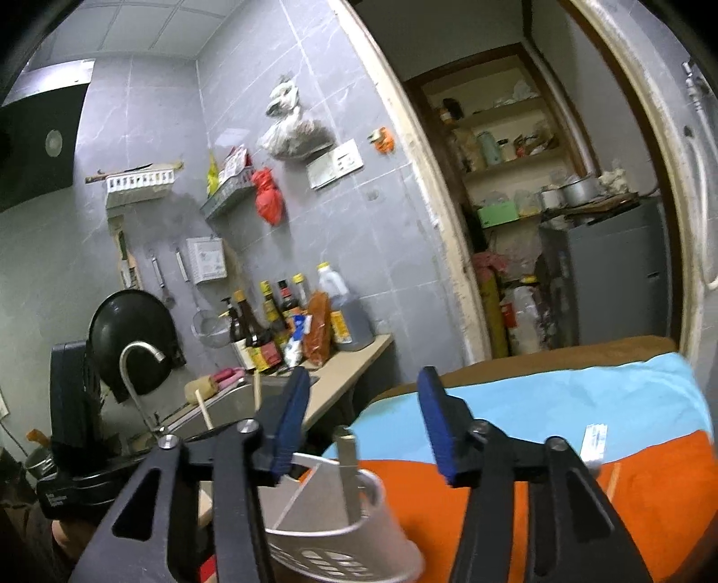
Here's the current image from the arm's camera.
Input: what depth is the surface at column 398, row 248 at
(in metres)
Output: I'd estimate 0.705m.
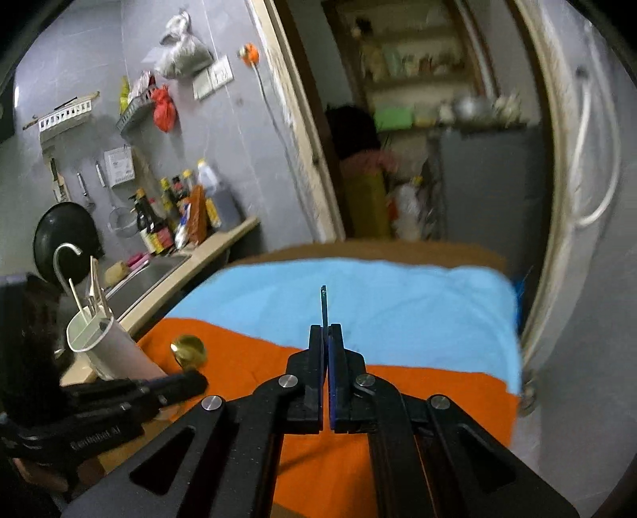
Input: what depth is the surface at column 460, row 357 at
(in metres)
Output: I'd estimate 0.192m.
